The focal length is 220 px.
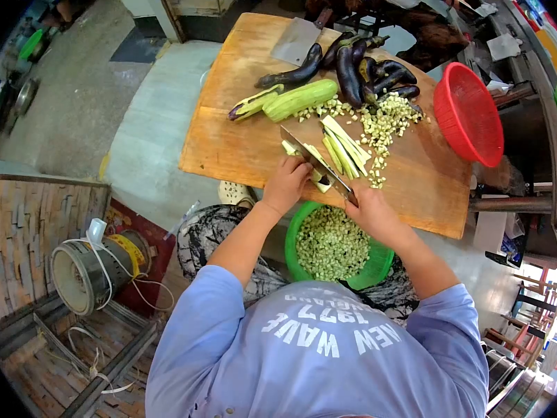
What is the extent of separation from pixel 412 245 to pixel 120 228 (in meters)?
1.020

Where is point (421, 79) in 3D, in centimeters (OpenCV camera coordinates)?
(45.6, -42.0, 48.1)

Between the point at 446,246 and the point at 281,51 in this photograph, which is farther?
the point at 446,246

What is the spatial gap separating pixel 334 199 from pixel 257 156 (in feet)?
0.661

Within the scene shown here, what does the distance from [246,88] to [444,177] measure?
61.9cm

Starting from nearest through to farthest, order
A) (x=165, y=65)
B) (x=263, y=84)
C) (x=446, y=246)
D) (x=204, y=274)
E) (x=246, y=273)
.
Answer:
(x=204, y=274) < (x=246, y=273) < (x=263, y=84) < (x=165, y=65) < (x=446, y=246)

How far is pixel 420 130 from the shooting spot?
0.487 m

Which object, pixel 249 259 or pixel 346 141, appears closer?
pixel 249 259

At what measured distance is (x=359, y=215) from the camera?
1.113 feet

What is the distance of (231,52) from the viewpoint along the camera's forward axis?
0.445 meters

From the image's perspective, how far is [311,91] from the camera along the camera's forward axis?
16.08 inches

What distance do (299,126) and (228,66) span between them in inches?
9.76

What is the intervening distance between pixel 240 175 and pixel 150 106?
2.405 ft

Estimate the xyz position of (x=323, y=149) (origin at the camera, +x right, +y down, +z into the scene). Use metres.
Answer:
(0.102, -0.135, 0.467)

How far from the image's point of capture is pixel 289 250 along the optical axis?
59.3 centimetres

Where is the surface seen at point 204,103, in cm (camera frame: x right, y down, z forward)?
(-17.7, -25.1, 44.5)

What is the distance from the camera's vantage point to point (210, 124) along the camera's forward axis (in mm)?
450

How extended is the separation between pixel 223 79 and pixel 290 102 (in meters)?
0.193

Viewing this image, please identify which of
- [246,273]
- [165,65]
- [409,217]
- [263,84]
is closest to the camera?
[246,273]

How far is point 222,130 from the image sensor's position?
0.454 metres

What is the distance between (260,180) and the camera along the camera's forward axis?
1.541 ft

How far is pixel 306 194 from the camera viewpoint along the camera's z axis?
47.5 centimetres

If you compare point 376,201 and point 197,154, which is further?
point 197,154
